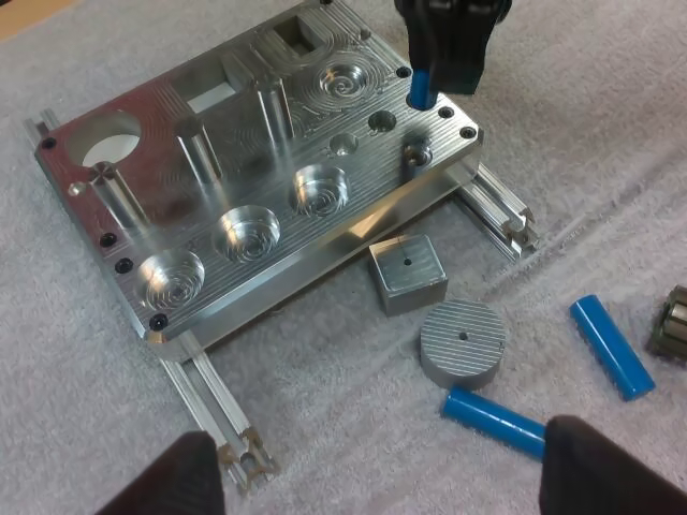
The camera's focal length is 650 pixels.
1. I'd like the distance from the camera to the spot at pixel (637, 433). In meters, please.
The spot at pixel (637, 433) appears at a camera distance of 0.375 meters.
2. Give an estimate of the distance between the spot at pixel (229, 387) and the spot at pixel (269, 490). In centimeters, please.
Going straight from the spot at pixel (229, 387) to the spot at pixel (269, 490) covers 6.9 centimeters.
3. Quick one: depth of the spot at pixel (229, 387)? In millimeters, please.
Relative to the camera, the spot at pixel (229, 387) sits at a depth of 405 millimeters.
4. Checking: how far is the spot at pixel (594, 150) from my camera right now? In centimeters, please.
The z-distance from the camera to the spot at pixel (594, 150) is 47.6 centimeters.
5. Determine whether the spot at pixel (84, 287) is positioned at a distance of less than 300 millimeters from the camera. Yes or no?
no
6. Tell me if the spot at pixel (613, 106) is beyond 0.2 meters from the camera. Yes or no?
yes
